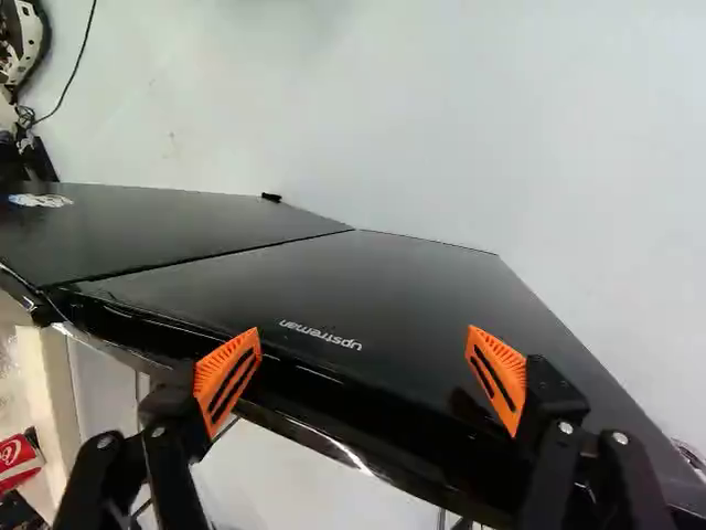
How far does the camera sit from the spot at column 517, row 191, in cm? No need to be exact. 76cm.
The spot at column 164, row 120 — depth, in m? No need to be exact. 1.12m.
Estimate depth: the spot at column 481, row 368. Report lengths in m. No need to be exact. 0.16m.
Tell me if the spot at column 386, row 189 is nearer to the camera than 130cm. Yes.
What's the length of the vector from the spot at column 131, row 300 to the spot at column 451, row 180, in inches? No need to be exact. 32in.
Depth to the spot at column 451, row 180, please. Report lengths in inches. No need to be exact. 32in.
